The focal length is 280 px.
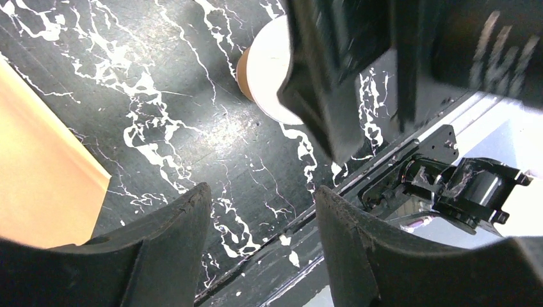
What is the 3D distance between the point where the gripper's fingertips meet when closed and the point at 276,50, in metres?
0.11

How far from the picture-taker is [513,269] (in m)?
0.03

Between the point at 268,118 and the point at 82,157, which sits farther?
the point at 268,118

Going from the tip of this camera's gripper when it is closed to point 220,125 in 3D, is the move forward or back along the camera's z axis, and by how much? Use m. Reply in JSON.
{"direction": "forward", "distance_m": 0.160}

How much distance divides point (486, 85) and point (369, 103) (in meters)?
0.28

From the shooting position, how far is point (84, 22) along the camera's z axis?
0.792 ft

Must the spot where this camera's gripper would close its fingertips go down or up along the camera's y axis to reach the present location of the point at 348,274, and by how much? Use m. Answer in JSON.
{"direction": "down", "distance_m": 0.021}

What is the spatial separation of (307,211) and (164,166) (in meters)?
0.20

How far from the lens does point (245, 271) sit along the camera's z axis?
0.37 meters

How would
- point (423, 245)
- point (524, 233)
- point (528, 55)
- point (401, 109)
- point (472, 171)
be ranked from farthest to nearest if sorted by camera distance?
point (472, 171) → point (524, 233) → point (401, 109) → point (528, 55) → point (423, 245)

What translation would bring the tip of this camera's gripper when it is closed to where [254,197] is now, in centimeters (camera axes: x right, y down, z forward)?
(-1.3, 3.5, 19.8)

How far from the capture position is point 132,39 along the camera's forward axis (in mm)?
258

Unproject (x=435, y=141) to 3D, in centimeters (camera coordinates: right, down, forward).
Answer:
(27.0, -2.3, 43.9)

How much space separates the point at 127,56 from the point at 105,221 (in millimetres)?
169

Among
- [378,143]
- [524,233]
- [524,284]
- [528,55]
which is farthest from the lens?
[378,143]

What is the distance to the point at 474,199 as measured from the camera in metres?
0.31

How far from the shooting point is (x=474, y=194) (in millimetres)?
315

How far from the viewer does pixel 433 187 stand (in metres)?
0.38

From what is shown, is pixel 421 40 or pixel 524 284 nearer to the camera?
pixel 524 284

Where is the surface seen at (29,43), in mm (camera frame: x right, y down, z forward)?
(-201, -95, 231)

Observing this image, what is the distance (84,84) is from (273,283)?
0.34 metres

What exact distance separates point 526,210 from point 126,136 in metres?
0.42

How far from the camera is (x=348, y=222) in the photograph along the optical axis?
91mm

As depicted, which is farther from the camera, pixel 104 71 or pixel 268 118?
pixel 268 118

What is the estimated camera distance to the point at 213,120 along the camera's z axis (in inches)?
12.01

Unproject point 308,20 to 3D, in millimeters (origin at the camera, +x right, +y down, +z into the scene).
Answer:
(15, -48, 98)

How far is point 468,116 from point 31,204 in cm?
61.1
